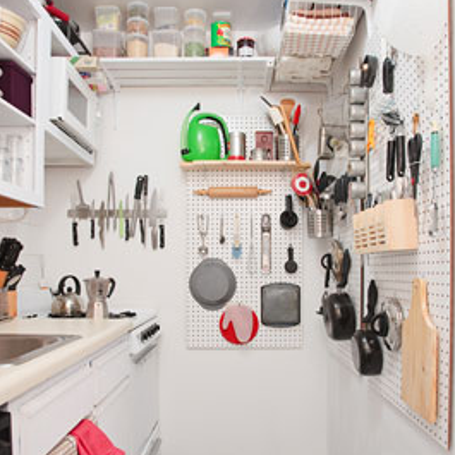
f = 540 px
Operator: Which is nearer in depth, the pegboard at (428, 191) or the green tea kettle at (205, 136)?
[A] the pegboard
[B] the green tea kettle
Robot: [A]
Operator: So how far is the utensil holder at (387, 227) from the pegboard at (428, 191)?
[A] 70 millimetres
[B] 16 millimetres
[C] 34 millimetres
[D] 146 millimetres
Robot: [D]
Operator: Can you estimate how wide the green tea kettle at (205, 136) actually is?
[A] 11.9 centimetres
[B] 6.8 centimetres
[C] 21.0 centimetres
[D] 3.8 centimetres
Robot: [C]
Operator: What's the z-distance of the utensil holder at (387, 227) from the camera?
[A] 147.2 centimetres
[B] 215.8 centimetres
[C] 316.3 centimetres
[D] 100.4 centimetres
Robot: [A]
